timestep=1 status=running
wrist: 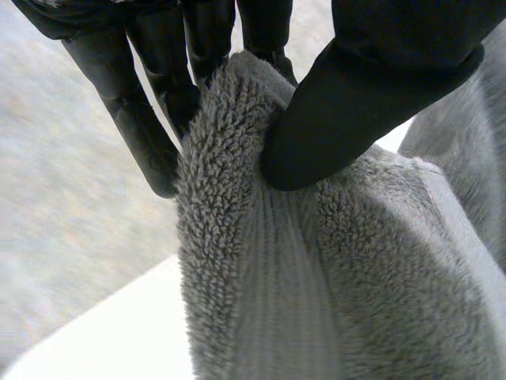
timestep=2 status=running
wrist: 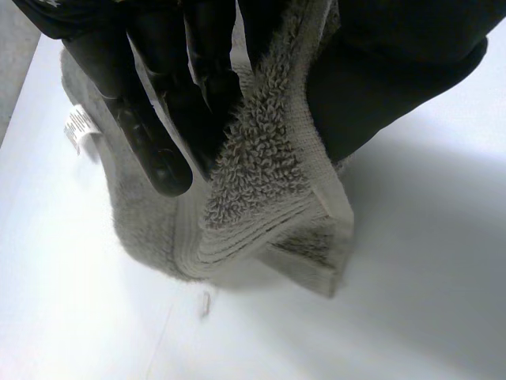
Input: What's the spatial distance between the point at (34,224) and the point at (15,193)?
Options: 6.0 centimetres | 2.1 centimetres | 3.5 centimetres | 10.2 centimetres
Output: 10.2 centimetres
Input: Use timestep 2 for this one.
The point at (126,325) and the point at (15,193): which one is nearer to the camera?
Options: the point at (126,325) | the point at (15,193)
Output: the point at (126,325)
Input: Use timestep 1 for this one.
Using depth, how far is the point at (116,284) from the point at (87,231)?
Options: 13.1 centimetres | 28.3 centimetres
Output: 13.1 centimetres
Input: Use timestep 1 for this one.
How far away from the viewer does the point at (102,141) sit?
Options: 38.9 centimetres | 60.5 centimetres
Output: 60.5 centimetres
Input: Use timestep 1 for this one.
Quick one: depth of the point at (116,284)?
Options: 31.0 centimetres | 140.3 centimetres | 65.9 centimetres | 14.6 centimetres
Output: 65.9 centimetres
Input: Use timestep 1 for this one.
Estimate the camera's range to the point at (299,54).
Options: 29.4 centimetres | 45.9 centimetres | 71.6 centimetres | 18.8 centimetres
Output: 71.6 centimetres
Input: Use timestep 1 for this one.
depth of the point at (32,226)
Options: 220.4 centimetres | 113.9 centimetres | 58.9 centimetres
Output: 58.9 centimetres
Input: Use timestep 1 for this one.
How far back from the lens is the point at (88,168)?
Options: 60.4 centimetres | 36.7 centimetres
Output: 60.4 centimetres
